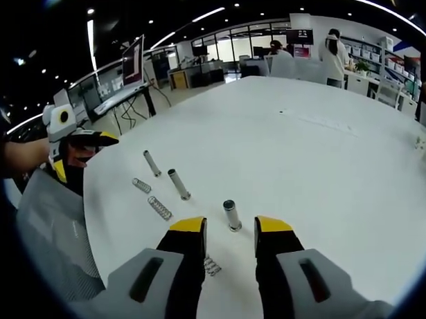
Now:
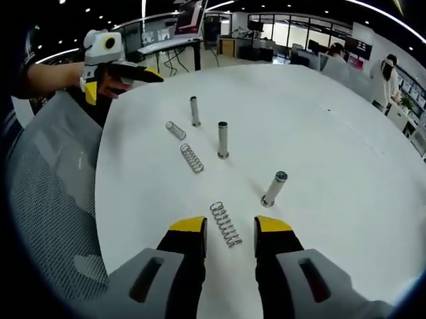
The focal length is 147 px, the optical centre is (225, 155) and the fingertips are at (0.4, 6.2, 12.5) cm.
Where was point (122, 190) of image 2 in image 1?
[115, 251]
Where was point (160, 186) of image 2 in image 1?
[141, 239]
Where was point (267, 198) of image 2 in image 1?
[232, 224]
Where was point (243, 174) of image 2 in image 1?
[207, 209]
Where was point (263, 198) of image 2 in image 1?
[229, 225]
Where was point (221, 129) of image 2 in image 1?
[172, 176]
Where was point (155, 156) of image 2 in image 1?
[131, 214]
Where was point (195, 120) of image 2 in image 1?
[155, 171]
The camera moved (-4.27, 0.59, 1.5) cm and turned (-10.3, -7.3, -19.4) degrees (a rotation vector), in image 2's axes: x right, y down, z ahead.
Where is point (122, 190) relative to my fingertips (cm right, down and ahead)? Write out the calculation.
Same point in image 1: (115, 251)
Lens distortion: too large to triangulate
Estimated depth ~ 17.1 cm
Right of the camera ~ -14.9 cm
Down from the camera ~ 5.1 cm
From the fingertips = (right, down, depth) - fingertips = (-14.9, 5.1, 17.1) - (0.4, 6.2, 12.5) = (-15.3, -1.1, 4.6) cm
Is that point where the fingertips would close? no
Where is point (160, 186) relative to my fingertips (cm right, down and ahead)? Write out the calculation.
Same point in image 1: (141, 239)
Lens distortion: too large to triangulate
Estimated depth ~ 18.1 cm
Right of the camera ~ -8.8 cm
Down from the camera ~ 4.2 cm
From the fingertips = (right, down, depth) - fingertips = (-8.8, 4.2, 18.1) - (0.4, 6.2, 12.5) = (-9.2, -2.0, 5.6) cm
Is that point where the fingertips would close? no
